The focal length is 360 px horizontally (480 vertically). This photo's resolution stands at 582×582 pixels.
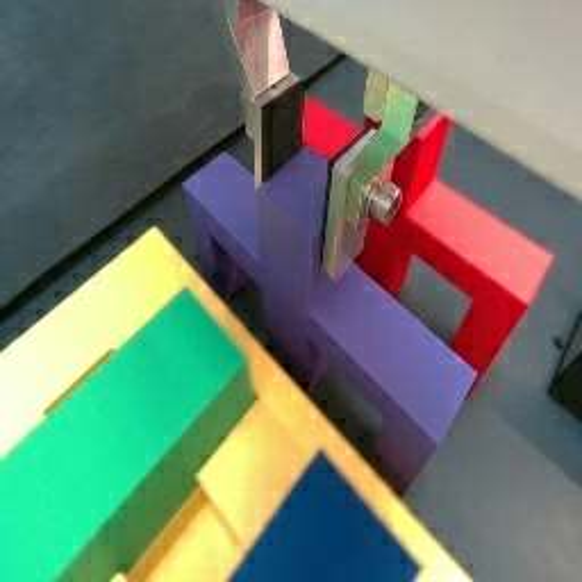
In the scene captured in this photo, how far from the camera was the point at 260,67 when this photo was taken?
0.134 metres

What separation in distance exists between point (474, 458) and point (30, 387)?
218 mm

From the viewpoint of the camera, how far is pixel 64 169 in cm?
24.7

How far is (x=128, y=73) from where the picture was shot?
0.268 metres

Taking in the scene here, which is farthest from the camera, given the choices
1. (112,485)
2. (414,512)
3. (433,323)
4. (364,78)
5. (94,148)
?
(364,78)

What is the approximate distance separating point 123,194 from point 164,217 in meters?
0.032

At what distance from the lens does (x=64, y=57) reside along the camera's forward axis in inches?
9.69

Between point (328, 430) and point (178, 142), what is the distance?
0.737 ft

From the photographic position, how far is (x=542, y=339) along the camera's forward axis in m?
0.222

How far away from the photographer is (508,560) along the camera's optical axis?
0.547 feet

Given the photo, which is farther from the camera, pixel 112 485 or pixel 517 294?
pixel 517 294

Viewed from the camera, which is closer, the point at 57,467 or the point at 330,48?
the point at 57,467

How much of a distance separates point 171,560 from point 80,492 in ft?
0.184

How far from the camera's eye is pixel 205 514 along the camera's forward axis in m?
0.155

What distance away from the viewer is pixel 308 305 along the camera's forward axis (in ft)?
0.535

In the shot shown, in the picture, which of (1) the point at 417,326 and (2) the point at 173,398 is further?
(1) the point at 417,326

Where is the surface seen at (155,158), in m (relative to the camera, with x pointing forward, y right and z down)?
(0.280, -0.101, -0.080)

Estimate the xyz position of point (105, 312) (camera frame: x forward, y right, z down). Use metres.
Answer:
(0.170, -0.086, 0.007)

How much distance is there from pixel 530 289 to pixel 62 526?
0.189 meters

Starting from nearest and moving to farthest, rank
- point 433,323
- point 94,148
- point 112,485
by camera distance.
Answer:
point 112,485 < point 433,323 < point 94,148

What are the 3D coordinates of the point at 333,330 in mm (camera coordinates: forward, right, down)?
(161, 22, 13)

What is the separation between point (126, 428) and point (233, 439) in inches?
1.63

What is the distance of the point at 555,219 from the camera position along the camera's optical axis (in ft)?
0.889
